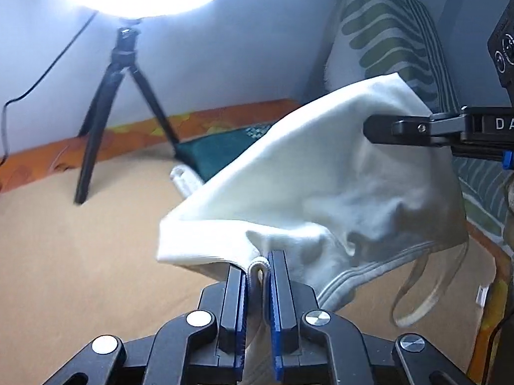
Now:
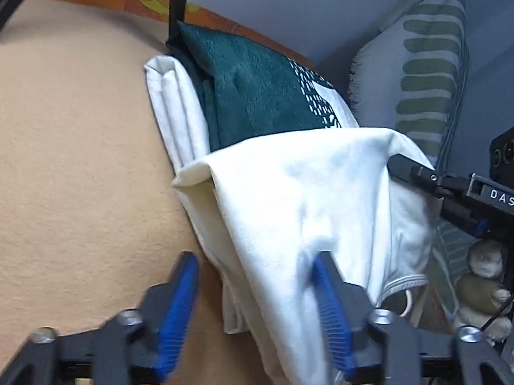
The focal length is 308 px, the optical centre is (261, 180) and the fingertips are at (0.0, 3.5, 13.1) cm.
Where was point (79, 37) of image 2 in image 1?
[130, 175]
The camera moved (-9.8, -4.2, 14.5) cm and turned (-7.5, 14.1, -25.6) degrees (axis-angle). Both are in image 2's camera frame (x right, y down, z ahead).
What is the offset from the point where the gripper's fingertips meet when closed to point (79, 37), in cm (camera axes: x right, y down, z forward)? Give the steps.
In image 1: (130, 175)
Lens distortion: too large to triangulate
Estimated depth ~ 16.8 cm
Right of the camera ~ -12.5 cm
Down from the camera ~ -9.9 cm
From the fingertips = (right, down, depth) - fingertips = (-12.5, -9.9, 16.8) - (0.0, 3.5, 13.1) = (-12.5, -13.4, 3.7) cm
Is that point where the fingertips would close? no
